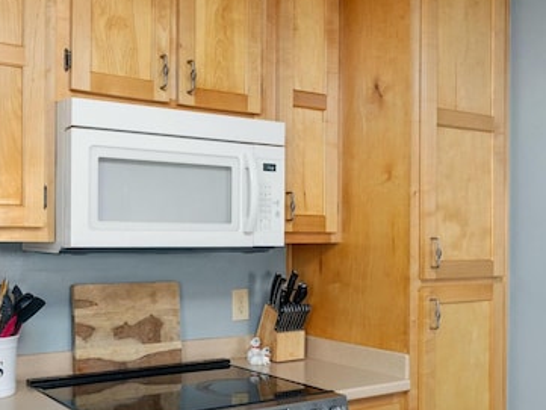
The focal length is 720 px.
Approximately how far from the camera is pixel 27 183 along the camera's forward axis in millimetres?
1920

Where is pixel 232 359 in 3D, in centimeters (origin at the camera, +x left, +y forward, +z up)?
(15, 266, -57)

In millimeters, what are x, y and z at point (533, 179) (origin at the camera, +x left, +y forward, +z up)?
(-891, 2618, 86)

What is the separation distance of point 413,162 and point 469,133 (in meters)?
0.29

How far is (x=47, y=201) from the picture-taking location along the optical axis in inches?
77.0

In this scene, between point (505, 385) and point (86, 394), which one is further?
point (505, 385)

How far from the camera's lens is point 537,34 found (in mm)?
2632

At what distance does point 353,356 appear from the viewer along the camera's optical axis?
258cm

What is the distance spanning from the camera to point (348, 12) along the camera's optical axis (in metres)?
2.67

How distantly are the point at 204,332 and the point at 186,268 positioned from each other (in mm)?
246

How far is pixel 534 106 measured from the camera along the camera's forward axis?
8.62ft

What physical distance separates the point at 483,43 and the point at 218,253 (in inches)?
46.6

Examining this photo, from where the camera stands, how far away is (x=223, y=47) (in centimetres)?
233

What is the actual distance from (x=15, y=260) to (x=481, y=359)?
1.62 m

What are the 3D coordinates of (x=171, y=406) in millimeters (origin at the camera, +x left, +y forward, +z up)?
(273, 1911, -544)

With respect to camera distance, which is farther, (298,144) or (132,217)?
(298,144)

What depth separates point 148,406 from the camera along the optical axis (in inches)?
74.9

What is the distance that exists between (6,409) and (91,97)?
35.3 inches

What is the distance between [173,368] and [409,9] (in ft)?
4.65

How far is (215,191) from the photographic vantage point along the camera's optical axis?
2.20 m

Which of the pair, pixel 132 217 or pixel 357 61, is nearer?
pixel 132 217
